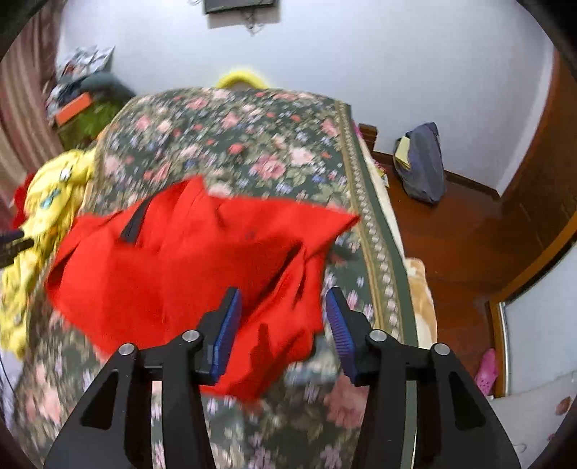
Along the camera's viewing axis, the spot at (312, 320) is 18.8 cm out.
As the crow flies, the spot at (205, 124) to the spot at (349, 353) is 59.1 cm.
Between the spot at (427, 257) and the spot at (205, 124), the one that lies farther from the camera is the spot at (427, 257).
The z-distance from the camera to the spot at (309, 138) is 46.4 cm.
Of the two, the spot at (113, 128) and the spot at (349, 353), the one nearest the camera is the spot at (349, 353).
